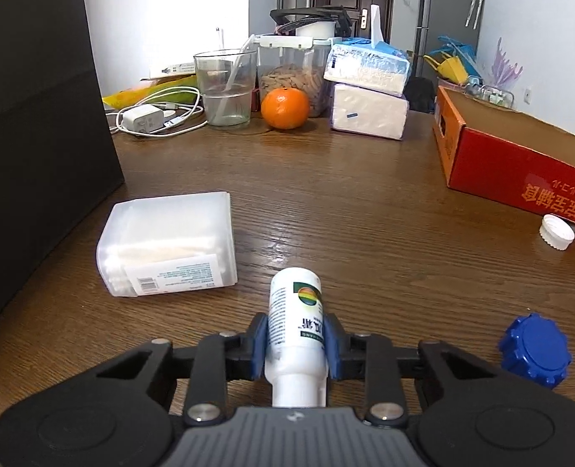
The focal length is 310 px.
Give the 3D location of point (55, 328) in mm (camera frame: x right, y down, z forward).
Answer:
(-155, 61, 159)

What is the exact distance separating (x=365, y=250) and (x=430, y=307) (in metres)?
0.06

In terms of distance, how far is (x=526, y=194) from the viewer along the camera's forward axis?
260 mm

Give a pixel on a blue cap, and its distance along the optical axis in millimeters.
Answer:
(535, 350), 128 millimeters

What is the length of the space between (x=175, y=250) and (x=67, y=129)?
0.17m

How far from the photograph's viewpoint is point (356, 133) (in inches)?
15.81

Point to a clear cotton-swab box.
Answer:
[173, 243]

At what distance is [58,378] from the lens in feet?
0.43

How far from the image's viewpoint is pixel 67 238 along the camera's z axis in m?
0.23

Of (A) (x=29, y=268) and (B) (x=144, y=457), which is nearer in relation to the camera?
(B) (x=144, y=457)

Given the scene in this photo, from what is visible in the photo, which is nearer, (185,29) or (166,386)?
(166,386)

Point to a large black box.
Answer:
(26, 132)

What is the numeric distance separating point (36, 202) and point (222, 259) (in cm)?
17.4

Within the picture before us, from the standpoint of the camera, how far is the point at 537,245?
227 mm

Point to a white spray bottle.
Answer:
(296, 308)

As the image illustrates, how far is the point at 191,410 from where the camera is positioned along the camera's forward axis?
5.9cm

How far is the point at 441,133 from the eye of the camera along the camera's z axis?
1.168ft

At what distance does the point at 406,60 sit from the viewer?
32.4 cm

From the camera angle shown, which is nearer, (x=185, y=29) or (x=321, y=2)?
(x=185, y=29)

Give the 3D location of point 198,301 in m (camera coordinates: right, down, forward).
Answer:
(-0.055, 0.041, 0.184)

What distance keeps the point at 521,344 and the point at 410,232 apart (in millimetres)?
126
